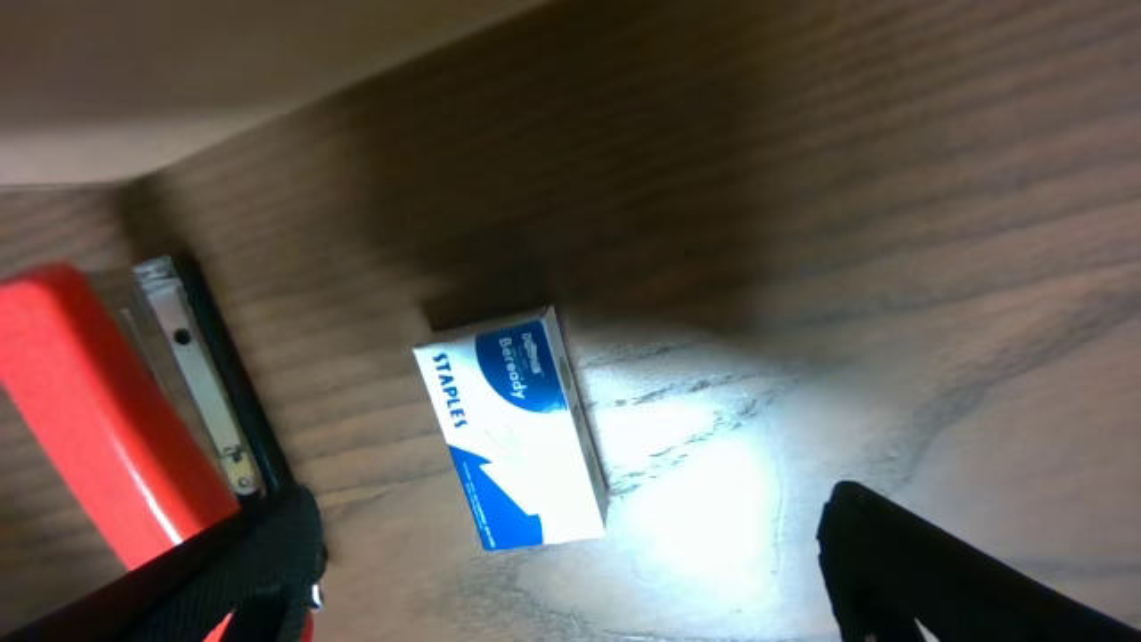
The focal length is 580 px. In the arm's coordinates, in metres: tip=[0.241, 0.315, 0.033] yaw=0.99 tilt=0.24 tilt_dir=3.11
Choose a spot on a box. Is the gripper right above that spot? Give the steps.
Box: pixel (492, 366)
Where the gripper would land: (583, 452)
Gap right in the picture: about -0.019 m
Gap up in the picture: about 0.018 m
Picture right, in the arm's axes = (cos(yaw), sin(yaw)) = (cos(0.99), sin(0.99)) = (0.549, 0.836)
Picture up, in the arm's axes = (-sin(yaw), cos(yaw)) = (-0.836, 0.549)
Move = gap right * picture right + gap up * picture up = -0.019 * (0.549, 0.836) + 0.018 * (-0.836, 0.549) = (-0.025, -0.006) m
New position = tip + move = (0.241, 0.315) + (-0.025, -0.006) = (0.216, 0.309) m
Length of the move = sqrt((-0.025)^2 + (-0.006)^2) = 0.026 m
Lined up (within 0.02 m)? 0.026 >= 0.02, so no
